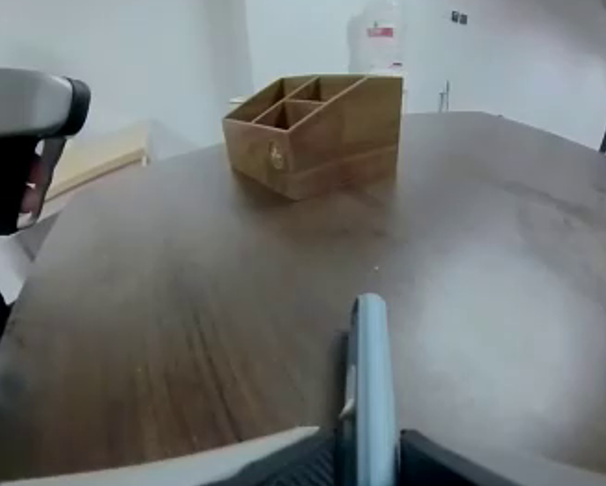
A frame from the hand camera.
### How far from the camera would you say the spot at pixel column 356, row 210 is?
The spot at pixel column 356, row 210 sits about 269 millimetres away.

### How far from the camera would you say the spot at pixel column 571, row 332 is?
The spot at pixel column 571, row 332 sits about 116 millimetres away.

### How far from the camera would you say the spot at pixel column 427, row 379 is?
The spot at pixel column 427, row 379 sits about 116 millimetres away.

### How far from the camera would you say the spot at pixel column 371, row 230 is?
The spot at pixel column 371, row 230 sits about 235 millimetres away.

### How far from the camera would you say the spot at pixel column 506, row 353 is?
The spot at pixel column 506, row 353 sits about 117 millimetres away.

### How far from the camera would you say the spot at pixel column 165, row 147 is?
The spot at pixel column 165, row 147 sits about 1639 millimetres away.

